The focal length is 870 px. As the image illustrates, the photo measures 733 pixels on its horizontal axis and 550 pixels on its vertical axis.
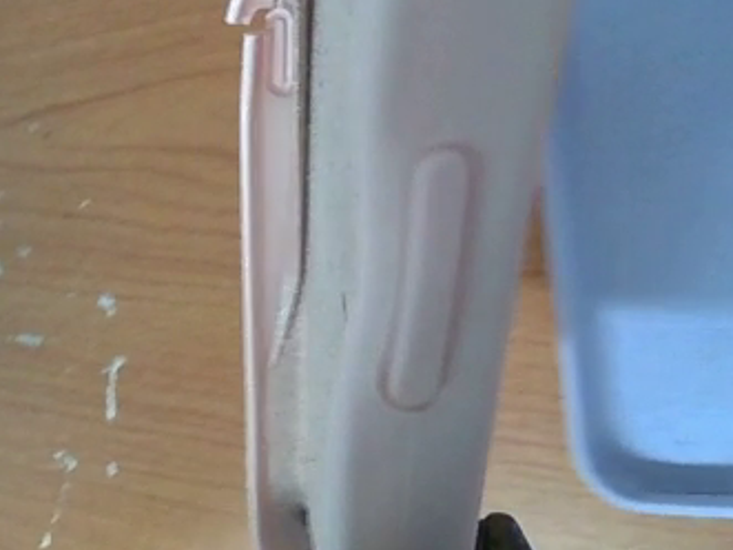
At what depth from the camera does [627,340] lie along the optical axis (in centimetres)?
17.9

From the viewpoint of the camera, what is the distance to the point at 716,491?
0.569ft

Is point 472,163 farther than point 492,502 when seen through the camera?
No

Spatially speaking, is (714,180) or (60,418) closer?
(714,180)

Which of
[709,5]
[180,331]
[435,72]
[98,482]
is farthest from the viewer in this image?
[98,482]

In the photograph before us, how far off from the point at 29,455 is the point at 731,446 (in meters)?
0.206

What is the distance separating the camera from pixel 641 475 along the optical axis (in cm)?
17.9

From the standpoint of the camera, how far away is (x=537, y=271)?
190 mm

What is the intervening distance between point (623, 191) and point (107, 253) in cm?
14.6

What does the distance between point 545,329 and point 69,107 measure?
0.148m

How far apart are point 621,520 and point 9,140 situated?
0.656ft

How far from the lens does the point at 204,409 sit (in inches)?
9.41

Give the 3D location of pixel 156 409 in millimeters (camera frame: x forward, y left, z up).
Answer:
(247, 59, -37)

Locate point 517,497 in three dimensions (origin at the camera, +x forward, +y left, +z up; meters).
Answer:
(0.199, -0.035, -0.051)

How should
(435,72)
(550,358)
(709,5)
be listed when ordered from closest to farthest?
1. (435,72)
2. (709,5)
3. (550,358)

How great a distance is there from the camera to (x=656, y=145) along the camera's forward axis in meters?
0.171

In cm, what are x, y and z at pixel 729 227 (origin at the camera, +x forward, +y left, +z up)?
(16.7, -7.2, 0.9)

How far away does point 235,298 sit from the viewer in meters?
0.229

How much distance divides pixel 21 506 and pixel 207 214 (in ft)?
0.398

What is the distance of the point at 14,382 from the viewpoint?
27.3 centimetres

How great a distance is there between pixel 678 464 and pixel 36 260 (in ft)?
0.618

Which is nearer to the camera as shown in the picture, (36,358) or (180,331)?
(180,331)

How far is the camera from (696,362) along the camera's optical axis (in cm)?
17.3
